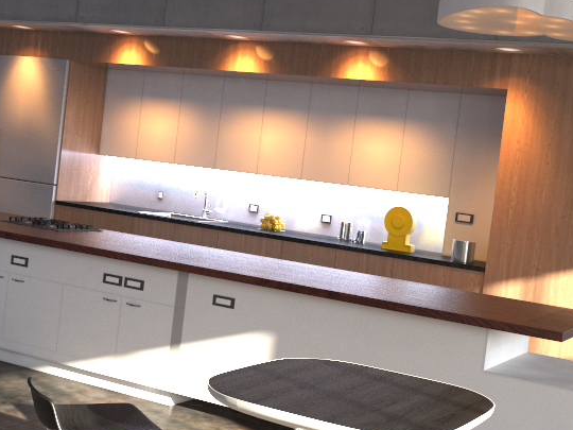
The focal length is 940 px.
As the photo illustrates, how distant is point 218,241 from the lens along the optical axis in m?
8.51

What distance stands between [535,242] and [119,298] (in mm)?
3107

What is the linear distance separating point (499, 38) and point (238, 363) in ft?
9.80

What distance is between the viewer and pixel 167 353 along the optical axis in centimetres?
615

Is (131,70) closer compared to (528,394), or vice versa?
(528,394)

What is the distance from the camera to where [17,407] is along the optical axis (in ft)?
19.1

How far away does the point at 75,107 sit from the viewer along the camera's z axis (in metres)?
9.54

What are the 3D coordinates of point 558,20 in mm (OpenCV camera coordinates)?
(1560, -1114, 5310)

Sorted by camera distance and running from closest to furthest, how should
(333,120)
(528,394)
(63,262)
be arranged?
(528,394)
(63,262)
(333,120)

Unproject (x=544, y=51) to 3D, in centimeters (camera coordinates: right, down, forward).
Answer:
(192, -121, 688)

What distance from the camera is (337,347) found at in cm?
554

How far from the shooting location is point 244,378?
3054 millimetres

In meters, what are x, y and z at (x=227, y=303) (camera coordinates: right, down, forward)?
(-0.37, 0.55, 5.92)

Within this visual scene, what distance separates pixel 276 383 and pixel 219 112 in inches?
251

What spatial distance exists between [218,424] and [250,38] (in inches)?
144

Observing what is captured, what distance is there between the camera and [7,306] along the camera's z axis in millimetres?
6855

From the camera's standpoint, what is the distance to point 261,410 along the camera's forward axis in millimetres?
2730

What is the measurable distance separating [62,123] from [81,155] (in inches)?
16.6

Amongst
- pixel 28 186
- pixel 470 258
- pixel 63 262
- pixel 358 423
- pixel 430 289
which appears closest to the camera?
pixel 358 423

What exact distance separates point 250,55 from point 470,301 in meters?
3.61

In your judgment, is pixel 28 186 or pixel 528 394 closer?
pixel 528 394

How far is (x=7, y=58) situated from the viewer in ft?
31.9

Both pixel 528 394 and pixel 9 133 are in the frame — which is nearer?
pixel 528 394
